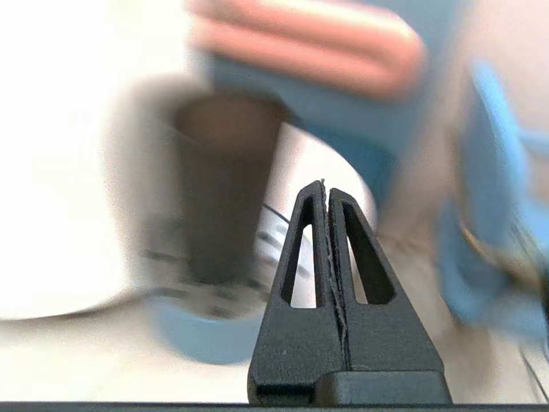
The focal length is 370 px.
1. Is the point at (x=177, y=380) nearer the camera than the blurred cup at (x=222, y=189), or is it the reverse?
The closer one is the blurred cup at (x=222, y=189).
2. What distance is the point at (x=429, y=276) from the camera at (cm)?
132.9cm from the camera.
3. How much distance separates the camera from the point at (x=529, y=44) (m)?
It's about 0.945m away.
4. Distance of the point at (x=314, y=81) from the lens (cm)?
111.9cm, roughly.
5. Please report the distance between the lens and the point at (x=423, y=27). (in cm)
99.6cm or so.
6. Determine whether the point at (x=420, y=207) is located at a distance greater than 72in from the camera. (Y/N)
N
